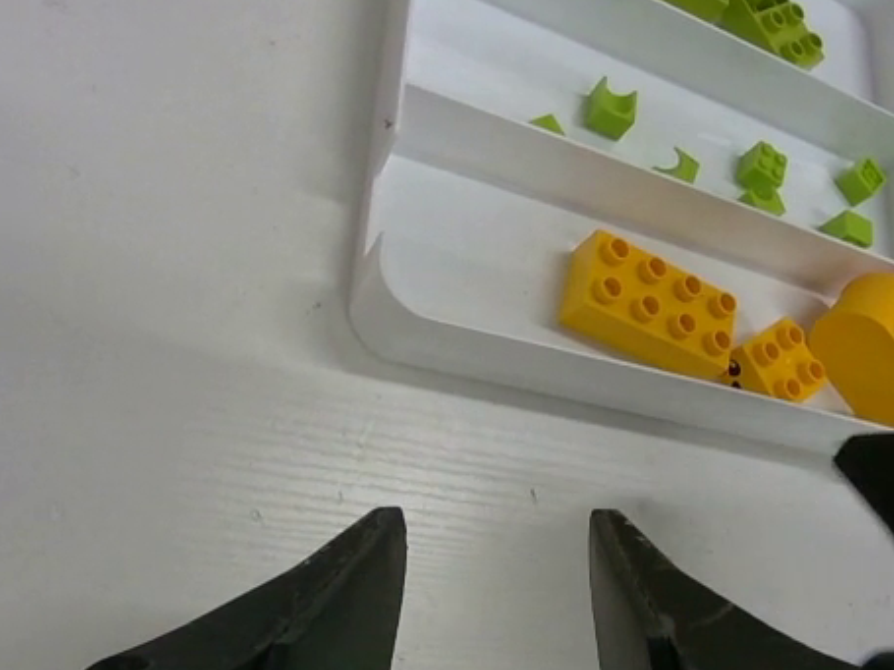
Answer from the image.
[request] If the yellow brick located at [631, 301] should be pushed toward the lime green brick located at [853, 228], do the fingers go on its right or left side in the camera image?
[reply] left
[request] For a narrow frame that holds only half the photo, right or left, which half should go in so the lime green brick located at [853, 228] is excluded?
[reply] left
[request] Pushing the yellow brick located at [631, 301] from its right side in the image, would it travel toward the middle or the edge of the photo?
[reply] the middle
